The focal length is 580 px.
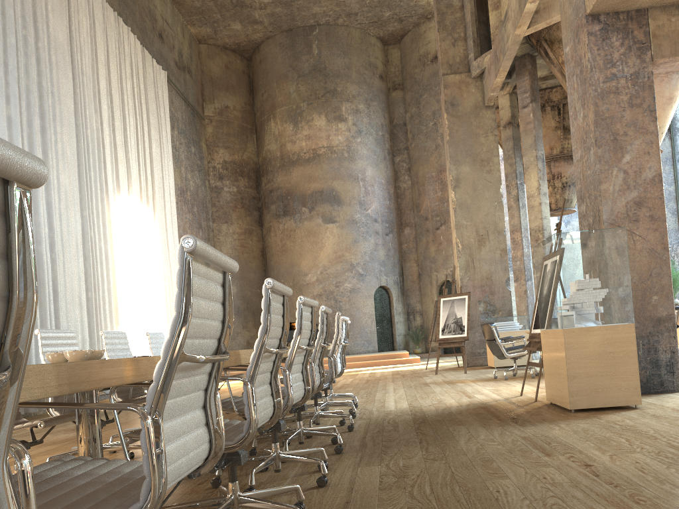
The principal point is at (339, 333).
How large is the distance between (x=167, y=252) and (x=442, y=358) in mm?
8921

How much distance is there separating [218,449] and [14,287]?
3.56 feet

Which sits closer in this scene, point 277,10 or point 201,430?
point 201,430

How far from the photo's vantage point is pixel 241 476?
3531mm

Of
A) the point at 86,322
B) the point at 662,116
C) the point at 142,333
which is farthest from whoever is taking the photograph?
the point at 142,333

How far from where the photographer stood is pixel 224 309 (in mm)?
1681

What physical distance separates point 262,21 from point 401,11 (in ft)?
15.1

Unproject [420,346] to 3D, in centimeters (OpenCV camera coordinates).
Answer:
(296, 48, 2124)

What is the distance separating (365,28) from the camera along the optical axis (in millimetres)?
20215

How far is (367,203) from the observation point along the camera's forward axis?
19.9 metres

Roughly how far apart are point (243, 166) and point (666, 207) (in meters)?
14.0

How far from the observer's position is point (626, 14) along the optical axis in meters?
5.85

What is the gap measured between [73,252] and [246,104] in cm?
1294

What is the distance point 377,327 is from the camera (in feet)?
65.9

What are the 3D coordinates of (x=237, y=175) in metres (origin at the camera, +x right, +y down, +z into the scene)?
(-3.63, -5.61, 20.76)

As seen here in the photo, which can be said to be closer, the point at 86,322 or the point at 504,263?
the point at 86,322

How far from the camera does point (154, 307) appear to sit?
1404 cm

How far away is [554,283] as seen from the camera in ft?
162

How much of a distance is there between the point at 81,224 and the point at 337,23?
42.7 ft

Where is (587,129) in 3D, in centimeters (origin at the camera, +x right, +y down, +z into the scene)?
(258, -212, 607)

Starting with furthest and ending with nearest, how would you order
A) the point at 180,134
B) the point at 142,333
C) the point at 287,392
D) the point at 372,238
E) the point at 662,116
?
the point at 372,238 → the point at 180,134 → the point at 142,333 → the point at 662,116 → the point at 287,392

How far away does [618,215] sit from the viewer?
5.83 m

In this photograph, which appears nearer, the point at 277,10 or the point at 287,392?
the point at 287,392
